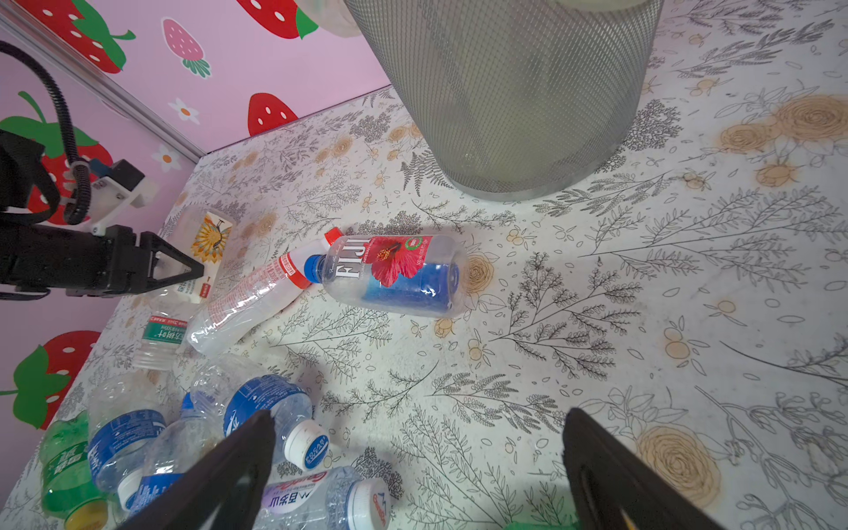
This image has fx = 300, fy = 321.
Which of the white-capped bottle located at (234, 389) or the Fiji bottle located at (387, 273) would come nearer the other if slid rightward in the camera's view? The white-capped bottle
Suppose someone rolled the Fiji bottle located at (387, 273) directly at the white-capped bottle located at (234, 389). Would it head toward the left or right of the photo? Left
